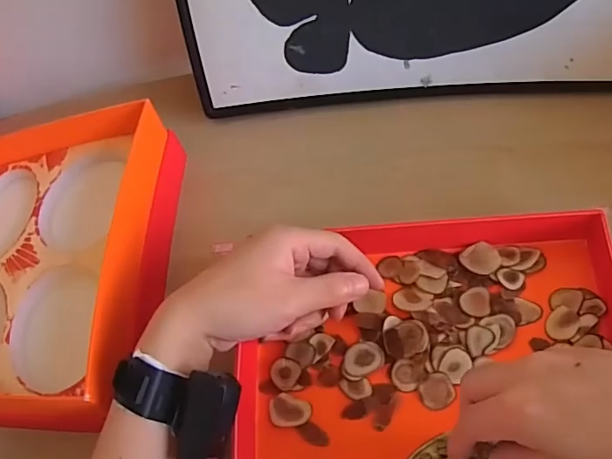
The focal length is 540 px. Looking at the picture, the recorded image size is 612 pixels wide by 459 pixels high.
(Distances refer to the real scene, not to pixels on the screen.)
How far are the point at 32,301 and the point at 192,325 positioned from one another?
0.703ft

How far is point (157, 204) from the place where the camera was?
0.51 meters

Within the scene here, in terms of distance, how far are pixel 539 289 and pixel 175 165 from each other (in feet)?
1.24

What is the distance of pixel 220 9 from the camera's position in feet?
1.63

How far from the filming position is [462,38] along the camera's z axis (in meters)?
0.48

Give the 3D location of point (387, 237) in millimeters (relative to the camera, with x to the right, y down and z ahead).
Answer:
(68, 6, 446)

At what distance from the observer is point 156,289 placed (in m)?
0.48

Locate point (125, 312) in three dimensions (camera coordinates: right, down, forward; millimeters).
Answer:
(-152, 65, 426)

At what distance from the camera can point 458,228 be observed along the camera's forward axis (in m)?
0.43

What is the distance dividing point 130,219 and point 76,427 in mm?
179

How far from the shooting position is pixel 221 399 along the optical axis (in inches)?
12.91

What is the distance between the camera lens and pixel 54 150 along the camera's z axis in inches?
22.07

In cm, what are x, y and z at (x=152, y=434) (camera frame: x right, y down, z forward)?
(-11.1, 13.4, 33.8)

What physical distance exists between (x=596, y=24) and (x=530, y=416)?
41.0 centimetres

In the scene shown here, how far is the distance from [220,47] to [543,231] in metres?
0.36

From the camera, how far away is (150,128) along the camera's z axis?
0.50m

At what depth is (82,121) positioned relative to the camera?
533 millimetres
